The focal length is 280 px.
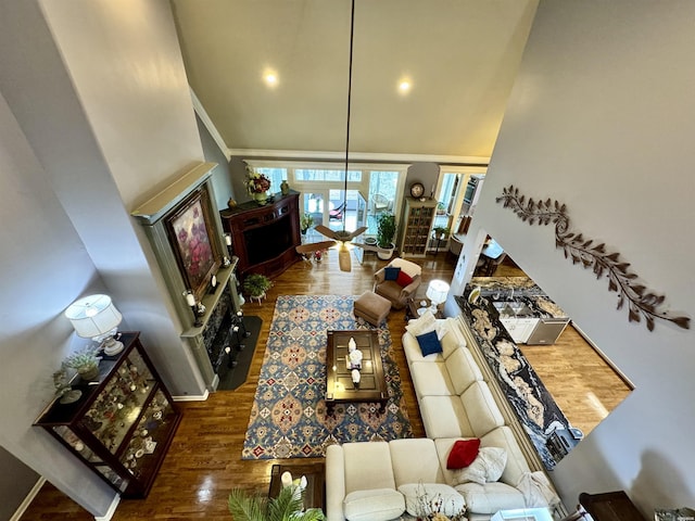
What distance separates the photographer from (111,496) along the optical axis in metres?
3.04

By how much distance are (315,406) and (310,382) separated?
1.30ft

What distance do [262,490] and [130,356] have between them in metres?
2.13

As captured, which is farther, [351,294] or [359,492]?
[351,294]

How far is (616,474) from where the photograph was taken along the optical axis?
2.33 m

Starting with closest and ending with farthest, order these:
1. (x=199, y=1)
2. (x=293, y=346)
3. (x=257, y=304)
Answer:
(x=199, y=1) → (x=293, y=346) → (x=257, y=304)

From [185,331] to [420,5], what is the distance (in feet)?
16.1

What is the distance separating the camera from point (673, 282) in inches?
77.2

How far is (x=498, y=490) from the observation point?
272 cm

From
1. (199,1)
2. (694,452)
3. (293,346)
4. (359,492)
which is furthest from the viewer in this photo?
(293,346)

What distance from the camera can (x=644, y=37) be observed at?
6.98ft

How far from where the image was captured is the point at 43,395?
237 cm

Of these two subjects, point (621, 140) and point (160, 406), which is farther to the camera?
point (160, 406)

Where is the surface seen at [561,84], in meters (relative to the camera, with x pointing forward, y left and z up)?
(2.86, -2.19, 1.80)

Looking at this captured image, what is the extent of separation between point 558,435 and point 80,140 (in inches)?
211

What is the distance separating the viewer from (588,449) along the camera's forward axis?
2.58 meters

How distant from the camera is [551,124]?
3.00 m

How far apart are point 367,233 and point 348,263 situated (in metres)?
4.32

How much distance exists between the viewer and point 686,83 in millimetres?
1892

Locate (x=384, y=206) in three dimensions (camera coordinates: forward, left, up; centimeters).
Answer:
(770, -103, 148)

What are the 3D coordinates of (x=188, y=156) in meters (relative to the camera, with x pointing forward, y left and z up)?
(3.59, 2.04, 1.33)

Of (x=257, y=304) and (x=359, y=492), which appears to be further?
(x=257, y=304)

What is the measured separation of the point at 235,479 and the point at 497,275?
6602 millimetres
